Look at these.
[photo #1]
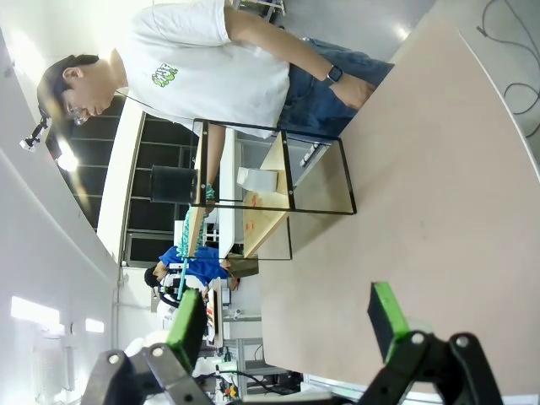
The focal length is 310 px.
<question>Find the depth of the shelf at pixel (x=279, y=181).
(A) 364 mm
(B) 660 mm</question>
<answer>(B) 660 mm</answer>
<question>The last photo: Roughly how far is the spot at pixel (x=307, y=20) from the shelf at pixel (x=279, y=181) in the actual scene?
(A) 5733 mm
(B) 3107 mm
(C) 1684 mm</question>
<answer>(B) 3107 mm</answer>
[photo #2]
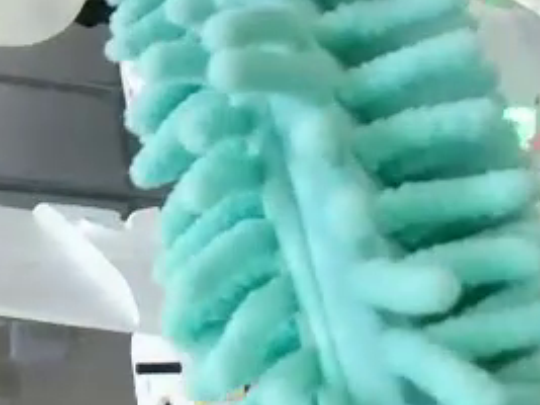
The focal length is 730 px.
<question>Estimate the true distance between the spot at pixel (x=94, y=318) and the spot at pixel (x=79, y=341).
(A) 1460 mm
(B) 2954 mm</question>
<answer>(B) 2954 mm</answer>
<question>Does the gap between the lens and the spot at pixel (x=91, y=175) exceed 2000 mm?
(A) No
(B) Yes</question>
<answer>(B) Yes</answer>
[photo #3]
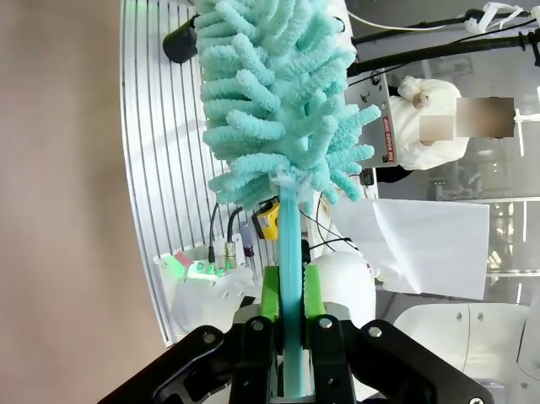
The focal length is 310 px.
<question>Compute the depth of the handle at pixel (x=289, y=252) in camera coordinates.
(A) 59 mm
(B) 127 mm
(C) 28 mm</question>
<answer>(B) 127 mm</answer>
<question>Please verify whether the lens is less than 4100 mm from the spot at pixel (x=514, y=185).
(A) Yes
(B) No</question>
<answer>(A) Yes</answer>
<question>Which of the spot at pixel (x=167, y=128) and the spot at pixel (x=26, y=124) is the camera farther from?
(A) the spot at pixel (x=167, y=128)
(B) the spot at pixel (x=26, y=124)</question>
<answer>(A) the spot at pixel (x=167, y=128)</answer>
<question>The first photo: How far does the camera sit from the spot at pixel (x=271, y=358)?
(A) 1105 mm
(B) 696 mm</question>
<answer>(A) 1105 mm</answer>
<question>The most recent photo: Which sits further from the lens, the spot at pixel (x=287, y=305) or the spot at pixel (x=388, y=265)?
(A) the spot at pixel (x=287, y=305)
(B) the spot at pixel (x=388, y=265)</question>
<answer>(B) the spot at pixel (x=388, y=265)</answer>
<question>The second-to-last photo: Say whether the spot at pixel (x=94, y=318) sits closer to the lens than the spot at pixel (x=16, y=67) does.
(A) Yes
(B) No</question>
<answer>(A) Yes</answer>
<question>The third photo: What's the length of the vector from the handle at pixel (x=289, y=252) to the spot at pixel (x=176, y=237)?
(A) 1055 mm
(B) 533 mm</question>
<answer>(B) 533 mm</answer>
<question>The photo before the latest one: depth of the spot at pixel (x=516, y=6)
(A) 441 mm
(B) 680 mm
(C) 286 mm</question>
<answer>(B) 680 mm</answer>
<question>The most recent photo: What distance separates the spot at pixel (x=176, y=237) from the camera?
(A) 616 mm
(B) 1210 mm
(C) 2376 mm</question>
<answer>(A) 616 mm</answer>
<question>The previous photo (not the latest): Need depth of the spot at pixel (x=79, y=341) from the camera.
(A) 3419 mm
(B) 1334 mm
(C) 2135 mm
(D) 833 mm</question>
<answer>(A) 3419 mm</answer>
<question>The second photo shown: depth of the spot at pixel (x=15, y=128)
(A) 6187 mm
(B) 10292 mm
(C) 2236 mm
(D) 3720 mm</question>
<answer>(D) 3720 mm</answer>
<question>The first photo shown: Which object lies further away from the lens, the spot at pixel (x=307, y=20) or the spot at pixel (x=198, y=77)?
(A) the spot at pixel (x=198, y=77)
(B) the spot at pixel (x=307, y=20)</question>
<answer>(B) the spot at pixel (x=307, y=20)</answer>
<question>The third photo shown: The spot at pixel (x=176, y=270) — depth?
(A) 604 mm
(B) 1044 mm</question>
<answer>(A) 604 mm</answer>
